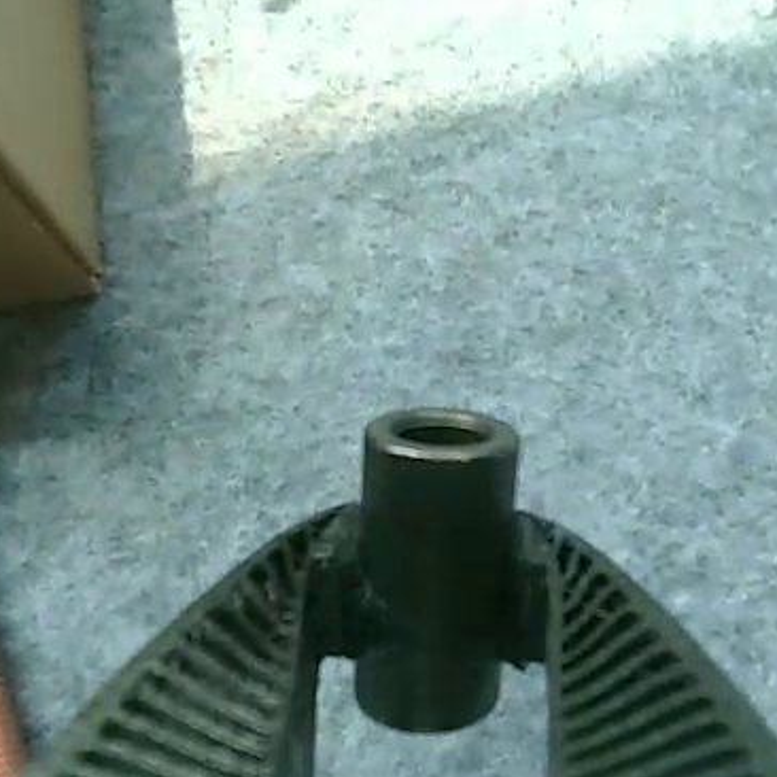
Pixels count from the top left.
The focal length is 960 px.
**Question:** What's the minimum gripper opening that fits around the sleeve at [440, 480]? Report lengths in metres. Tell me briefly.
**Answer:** It's about 0.02 meters across.

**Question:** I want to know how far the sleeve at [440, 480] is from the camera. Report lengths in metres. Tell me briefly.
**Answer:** About 0.10 meters.

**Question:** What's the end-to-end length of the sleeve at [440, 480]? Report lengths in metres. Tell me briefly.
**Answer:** That's around 0.04 meters.

